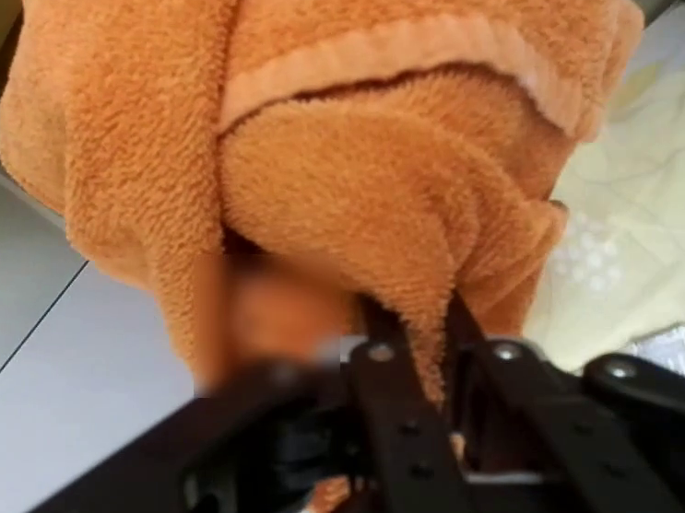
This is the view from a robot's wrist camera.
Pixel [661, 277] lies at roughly 66.6 cm from the camera.
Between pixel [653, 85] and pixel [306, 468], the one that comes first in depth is pixel [306, 468].
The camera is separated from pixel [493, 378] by 12.2 cm.
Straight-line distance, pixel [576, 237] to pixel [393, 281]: 56.0 cm.
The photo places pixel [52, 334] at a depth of 84.5 cm.
